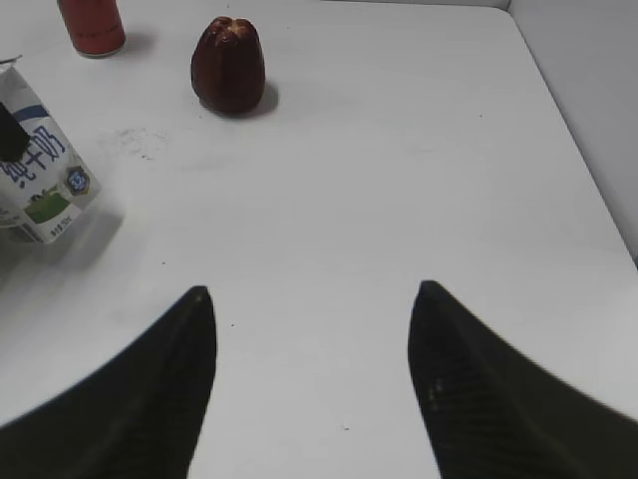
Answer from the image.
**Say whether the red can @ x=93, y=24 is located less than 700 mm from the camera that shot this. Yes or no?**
Yes

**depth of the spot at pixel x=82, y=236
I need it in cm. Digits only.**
39

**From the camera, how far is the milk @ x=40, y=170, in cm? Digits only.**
33

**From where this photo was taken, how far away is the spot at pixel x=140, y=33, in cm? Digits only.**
58

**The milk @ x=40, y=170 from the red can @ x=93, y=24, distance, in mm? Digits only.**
263

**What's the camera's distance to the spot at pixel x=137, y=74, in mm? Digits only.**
529

